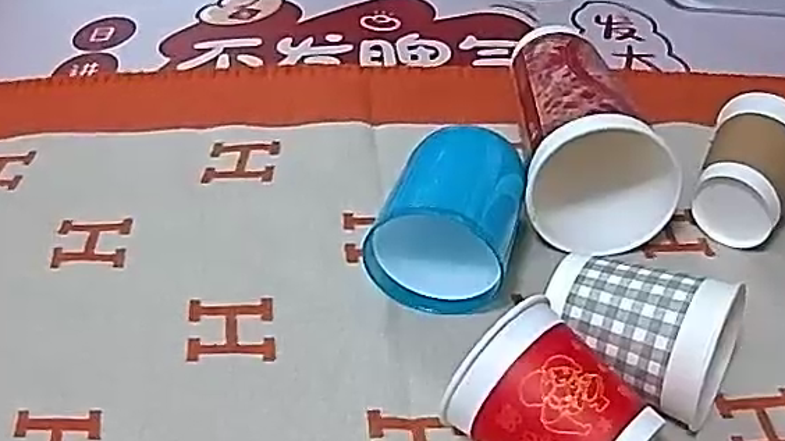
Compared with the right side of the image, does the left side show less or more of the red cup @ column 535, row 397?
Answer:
Less.
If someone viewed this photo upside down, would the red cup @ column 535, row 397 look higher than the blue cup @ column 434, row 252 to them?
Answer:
Yes.
